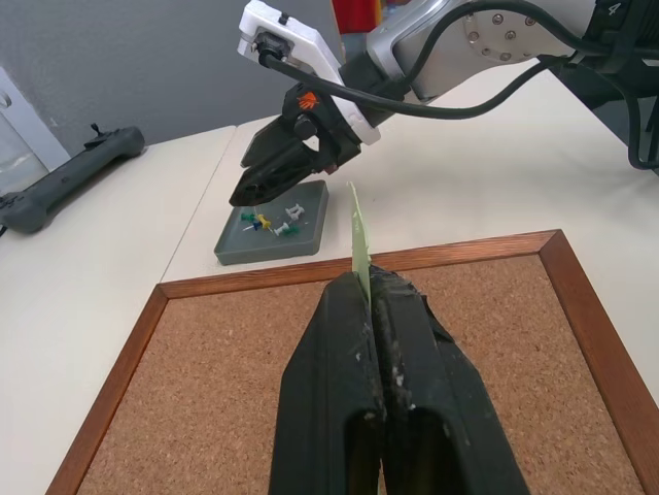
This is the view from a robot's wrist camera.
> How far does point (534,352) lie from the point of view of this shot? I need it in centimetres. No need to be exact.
About 20 centimetres
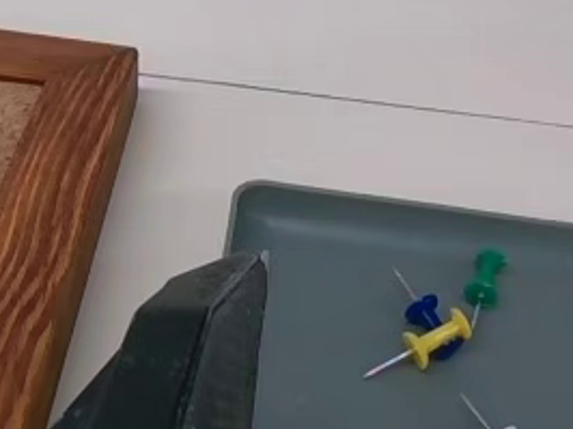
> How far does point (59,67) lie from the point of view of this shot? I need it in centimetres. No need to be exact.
About 21 centimetres
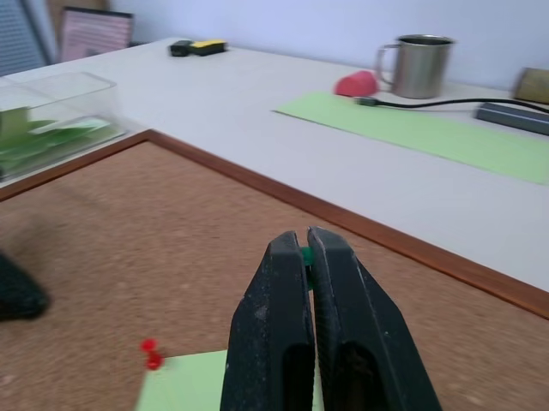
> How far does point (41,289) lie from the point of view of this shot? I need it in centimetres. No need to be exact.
About 18 centimetres
